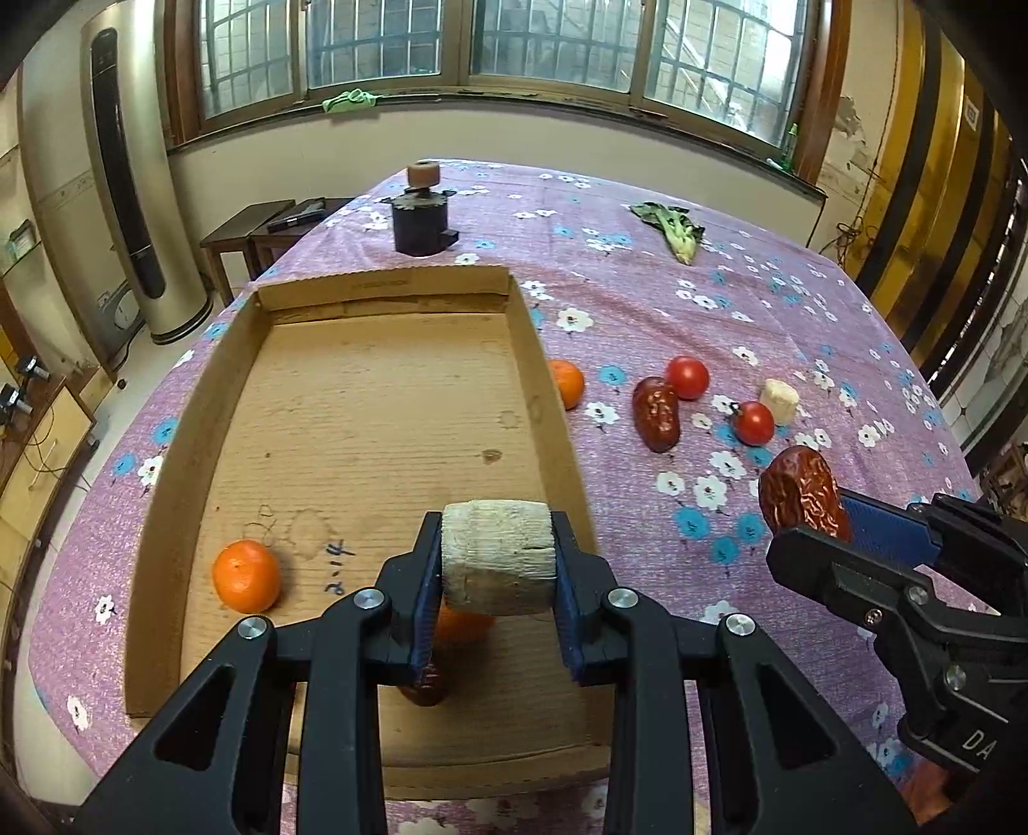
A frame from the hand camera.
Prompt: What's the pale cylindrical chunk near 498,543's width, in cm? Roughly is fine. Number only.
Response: 3

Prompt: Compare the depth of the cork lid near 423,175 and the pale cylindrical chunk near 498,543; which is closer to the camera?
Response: pale cylindrical chunk

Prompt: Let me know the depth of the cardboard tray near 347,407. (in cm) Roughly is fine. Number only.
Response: 23

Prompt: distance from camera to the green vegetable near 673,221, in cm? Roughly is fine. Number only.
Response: 47

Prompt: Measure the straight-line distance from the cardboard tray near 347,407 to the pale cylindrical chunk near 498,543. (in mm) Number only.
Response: 164

